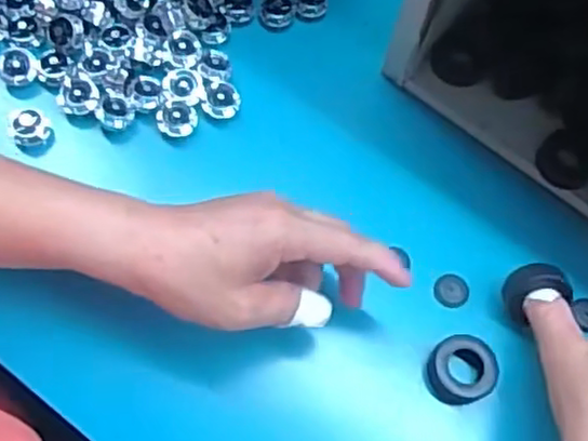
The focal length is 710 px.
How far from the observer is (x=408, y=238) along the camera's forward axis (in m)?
0.461

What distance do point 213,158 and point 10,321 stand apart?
0.542 ft

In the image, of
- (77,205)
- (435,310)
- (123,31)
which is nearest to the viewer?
(77,205)

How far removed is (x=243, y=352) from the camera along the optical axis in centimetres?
42.3

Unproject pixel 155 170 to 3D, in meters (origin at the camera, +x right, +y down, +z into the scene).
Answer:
(-0.093, -0.034, 0.469)

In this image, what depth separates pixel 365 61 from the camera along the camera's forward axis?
0.513 m

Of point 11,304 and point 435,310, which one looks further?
point 435,310

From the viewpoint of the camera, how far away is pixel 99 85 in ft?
1.556

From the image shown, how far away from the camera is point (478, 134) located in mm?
488

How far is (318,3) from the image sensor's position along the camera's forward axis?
20.33 inches

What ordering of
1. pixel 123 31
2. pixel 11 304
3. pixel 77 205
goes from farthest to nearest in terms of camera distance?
pixel 123 31 > pixel 11 304 > pixel 77 205

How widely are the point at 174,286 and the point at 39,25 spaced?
0.248m

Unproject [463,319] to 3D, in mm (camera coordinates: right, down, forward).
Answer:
(104, 61, 440)

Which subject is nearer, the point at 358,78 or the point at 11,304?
the point at 11,304

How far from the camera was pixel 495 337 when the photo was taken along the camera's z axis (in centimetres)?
43.8

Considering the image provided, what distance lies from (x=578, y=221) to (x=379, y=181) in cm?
13.0

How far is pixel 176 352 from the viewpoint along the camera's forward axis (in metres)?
0.412

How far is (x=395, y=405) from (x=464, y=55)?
0.788ft

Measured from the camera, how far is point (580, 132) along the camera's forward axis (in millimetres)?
469

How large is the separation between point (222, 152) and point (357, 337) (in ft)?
0.497

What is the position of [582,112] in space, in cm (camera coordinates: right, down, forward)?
(18.7, -7.0, 46.9)

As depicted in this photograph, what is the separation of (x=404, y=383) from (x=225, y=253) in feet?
0.515

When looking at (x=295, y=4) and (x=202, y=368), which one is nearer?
(x=202, y=368)
